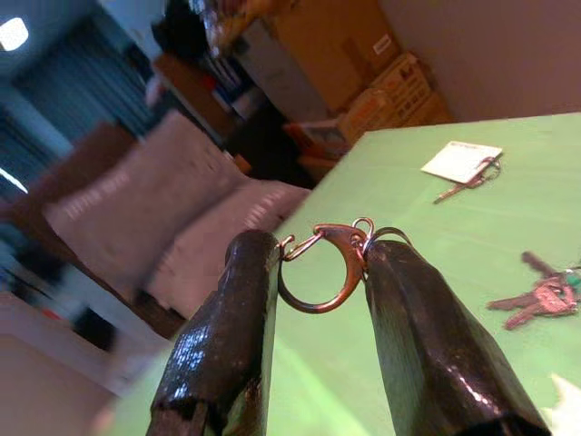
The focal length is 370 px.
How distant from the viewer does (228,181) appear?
929mm

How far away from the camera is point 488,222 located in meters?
0.342

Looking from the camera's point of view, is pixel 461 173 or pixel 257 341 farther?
pixel 461 173

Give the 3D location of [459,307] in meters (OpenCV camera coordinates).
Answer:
(0.031, 0.016, 0.068)

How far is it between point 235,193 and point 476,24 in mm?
710

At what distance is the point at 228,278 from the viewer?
2.95 inches

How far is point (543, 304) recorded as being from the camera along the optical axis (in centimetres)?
25.3

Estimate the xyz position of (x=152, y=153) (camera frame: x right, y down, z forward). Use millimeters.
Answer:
(-335, -163, 891)

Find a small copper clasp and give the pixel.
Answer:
(327,269)

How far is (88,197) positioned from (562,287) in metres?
0.898

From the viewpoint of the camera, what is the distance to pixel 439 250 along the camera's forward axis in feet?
1.174

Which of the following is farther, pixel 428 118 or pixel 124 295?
pixel 428 118

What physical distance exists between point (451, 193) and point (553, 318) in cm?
18.3

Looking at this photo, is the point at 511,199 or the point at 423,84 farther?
the point at 423,84

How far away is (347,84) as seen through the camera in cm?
104.2

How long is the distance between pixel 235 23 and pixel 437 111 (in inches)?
25.74

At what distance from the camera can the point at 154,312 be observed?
0.876m

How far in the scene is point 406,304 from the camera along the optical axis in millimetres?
70
